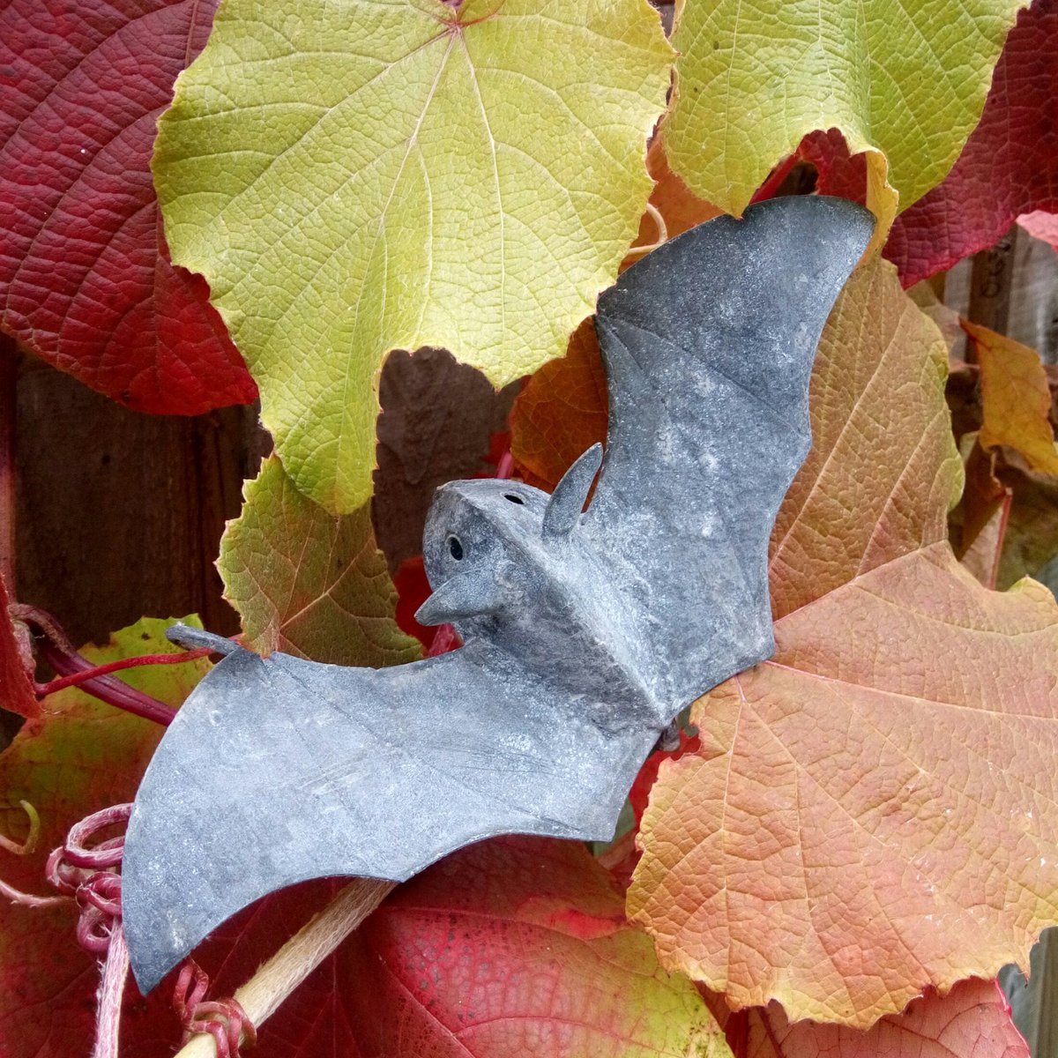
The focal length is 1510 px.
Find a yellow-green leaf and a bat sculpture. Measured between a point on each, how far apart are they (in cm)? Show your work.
Yellow-green leaf: pixel (310, 578), depth ≈ 44.4 cm
Bat sculpture: pixel (523, 610), depth ≈ 41.7 cm
Offset across the image ≈ 6.3 cm
Depth offset = 44.4 - 41.7 = 2.7 cm
Distance = √(offset across the image² + depth offset²) = √(6.3² + 2.7²) = 6.9 cm
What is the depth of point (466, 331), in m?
0.408
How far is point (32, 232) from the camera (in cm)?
46.5
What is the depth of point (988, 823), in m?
0.459
